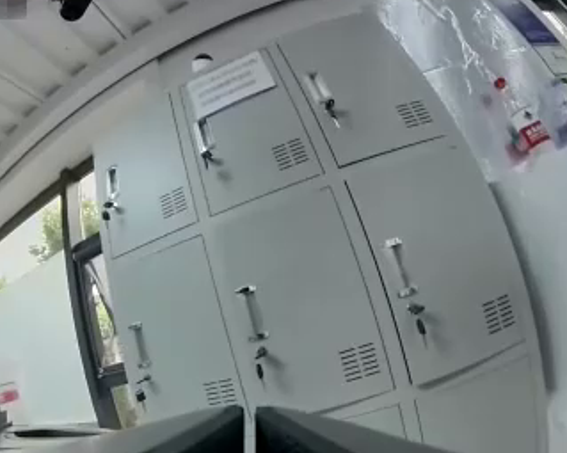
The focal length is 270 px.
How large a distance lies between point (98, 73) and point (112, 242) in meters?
1.434

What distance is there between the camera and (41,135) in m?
1.474

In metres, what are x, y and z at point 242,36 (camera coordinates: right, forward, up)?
(-0.197, 1.392, 1.076)

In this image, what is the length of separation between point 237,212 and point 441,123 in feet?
1.622

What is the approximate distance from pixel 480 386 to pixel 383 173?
0.466m

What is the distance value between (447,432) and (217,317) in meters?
0.527

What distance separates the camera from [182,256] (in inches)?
22.47

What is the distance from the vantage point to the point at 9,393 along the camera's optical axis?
79.1cm

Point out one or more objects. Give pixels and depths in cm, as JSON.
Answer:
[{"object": "lockers", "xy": [331, 260], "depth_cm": 51.8}]

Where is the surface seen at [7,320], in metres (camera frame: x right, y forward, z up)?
(-2.348, 1.492, -0.700)

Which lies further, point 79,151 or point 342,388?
point 79,151

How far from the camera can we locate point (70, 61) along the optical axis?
4.424 ft

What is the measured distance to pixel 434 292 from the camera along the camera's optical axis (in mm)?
470

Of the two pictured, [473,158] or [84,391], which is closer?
[473,158]

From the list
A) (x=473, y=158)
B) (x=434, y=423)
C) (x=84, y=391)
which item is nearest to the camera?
(x=434, y=423)

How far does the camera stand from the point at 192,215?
595mm

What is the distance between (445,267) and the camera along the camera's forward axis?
480 millimetres

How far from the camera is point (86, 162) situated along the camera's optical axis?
5.764 feet
